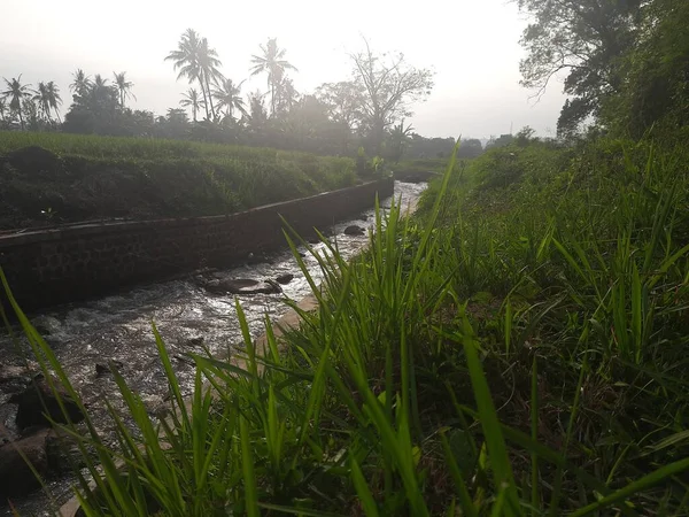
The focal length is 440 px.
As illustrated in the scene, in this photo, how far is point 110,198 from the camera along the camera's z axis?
7.97 meters

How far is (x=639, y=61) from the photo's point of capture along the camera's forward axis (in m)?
6.87

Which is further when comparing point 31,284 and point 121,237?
point 121,237

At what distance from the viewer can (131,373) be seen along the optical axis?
3.93m

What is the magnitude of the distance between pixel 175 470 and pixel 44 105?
81.5 m

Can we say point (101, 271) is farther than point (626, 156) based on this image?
Yes

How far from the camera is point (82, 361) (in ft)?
13.6

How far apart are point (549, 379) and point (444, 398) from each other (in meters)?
0.30

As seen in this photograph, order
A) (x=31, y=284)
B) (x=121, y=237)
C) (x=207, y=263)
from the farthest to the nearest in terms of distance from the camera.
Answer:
(x=207, y=263), (x=121, y=237), (x=31, y=284)

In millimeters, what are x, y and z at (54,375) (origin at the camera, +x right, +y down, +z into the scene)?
(-2562, 1030, 3852)

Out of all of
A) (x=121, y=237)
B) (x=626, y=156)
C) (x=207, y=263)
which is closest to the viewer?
(x=626, y=156)

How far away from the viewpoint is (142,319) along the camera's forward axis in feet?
17.5

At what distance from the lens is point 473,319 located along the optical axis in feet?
4.77

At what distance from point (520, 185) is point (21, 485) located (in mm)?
8176

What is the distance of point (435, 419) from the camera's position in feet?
3.78

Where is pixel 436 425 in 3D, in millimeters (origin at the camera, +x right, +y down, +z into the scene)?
(237, 428, 1115)

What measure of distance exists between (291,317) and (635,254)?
3489 mm

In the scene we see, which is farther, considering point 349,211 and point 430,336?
point 349,211

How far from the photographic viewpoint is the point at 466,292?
1914 mm

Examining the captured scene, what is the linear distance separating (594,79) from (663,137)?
20.3 meters

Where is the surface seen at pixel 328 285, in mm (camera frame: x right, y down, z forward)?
(-57, 99, 1601)

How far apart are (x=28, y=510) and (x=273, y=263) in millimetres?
6429

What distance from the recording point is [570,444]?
960 millimetres
